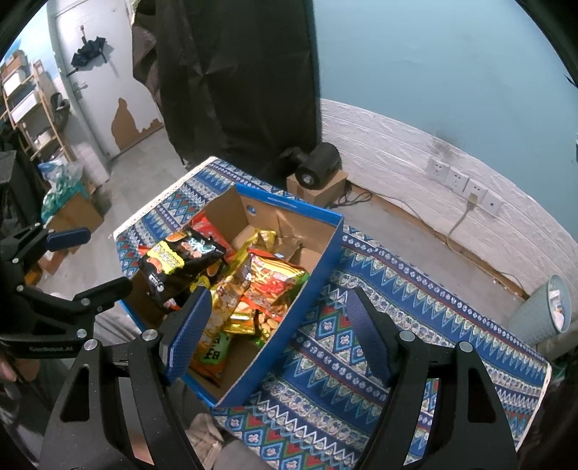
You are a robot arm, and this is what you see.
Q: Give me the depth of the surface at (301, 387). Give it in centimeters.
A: 26.5 cm
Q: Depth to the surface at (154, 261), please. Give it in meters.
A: 0.245 m
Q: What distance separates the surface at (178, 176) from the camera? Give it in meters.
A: 1.345 m
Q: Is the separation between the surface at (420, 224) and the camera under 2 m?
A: Yes
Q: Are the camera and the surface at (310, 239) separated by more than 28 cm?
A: Yes
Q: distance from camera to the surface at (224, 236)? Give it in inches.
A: 17.7 in
